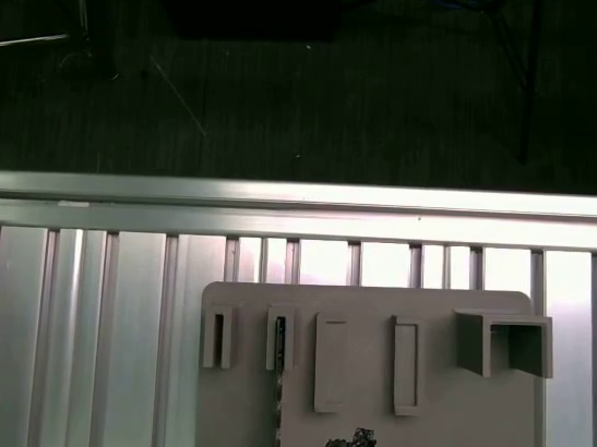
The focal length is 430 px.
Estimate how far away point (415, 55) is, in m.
1.129
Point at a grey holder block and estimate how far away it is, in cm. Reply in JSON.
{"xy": [487, 334], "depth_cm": 23.2}
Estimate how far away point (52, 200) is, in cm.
28.3
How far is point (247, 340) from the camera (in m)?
0.268
